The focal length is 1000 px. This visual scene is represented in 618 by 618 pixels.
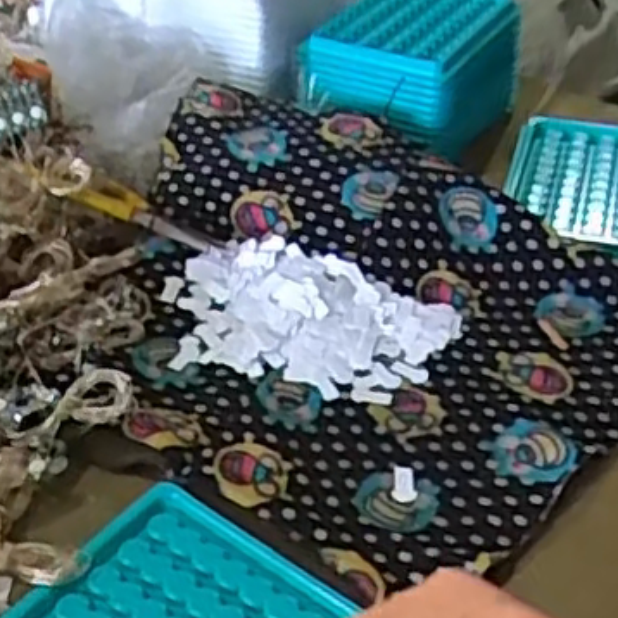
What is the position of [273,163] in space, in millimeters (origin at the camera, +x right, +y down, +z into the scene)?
(-19, -77, 525)

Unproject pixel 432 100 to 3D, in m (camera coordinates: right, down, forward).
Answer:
(0.070, -0.119, 0.573)

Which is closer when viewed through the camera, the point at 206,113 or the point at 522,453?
the point at 522,453

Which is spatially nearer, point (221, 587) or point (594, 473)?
point (221, 587)

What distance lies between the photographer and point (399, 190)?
1.690ft

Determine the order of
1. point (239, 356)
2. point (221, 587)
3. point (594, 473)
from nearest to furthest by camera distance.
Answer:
point (221, 587) < point (594, 473) < point (239, 356)

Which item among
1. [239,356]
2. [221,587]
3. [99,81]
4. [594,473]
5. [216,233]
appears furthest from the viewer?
[99,81]

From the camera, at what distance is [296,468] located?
0.408 m

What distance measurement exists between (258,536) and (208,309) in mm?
138

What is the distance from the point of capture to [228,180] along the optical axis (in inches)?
20.52

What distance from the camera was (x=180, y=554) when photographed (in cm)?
37.6

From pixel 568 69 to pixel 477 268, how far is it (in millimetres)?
1269

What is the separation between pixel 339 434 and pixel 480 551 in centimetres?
7.9

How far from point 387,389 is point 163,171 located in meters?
0.182

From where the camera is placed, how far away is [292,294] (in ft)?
1.597

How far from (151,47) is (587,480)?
0.365 meters

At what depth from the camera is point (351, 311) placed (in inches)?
19.03

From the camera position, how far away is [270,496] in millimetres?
394

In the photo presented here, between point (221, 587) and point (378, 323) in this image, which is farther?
point (378, 323)

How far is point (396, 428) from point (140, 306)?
0.460 ft

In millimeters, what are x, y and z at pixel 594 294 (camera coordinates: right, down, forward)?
(140, -8, 503)

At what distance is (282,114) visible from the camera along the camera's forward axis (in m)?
0.558

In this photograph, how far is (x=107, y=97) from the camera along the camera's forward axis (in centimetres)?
58.1
